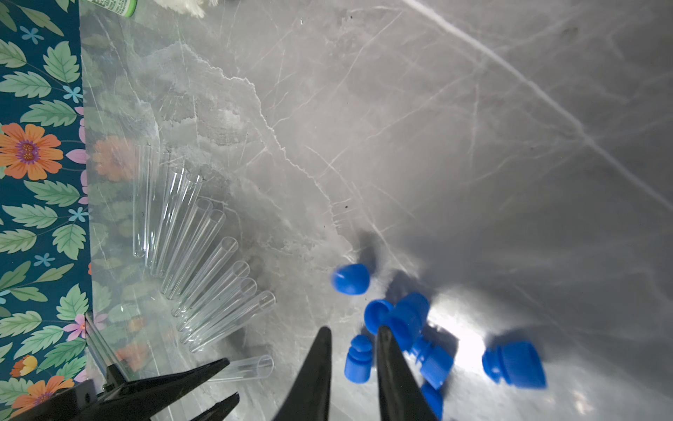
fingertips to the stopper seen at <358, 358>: 5.3 cm
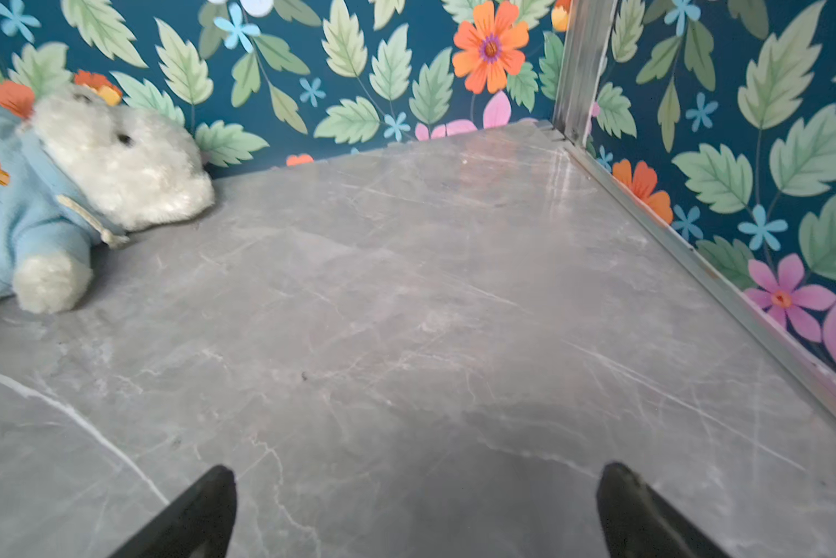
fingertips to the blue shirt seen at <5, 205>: 35.8 cm
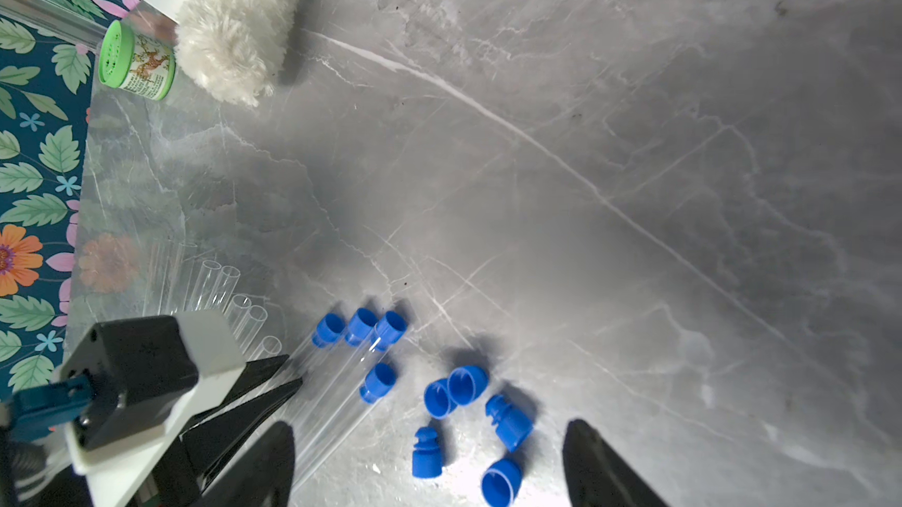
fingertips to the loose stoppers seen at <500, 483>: 8.8 cm
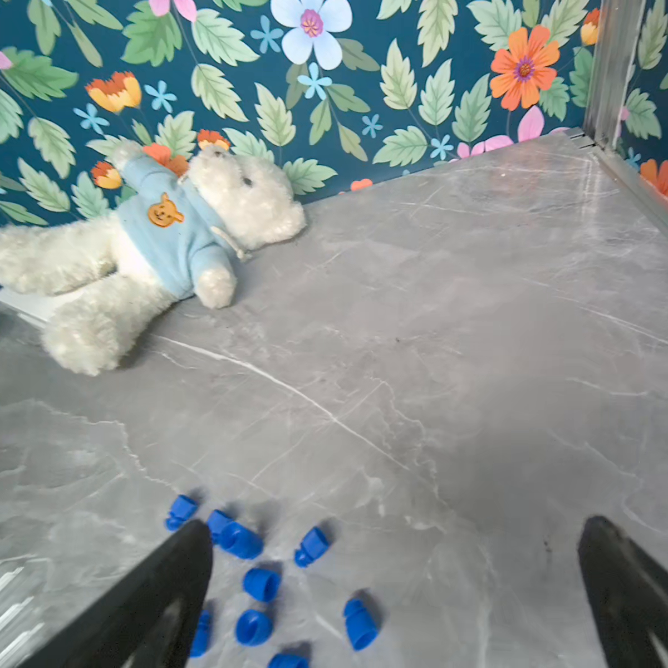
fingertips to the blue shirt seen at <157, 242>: 41.1 cm
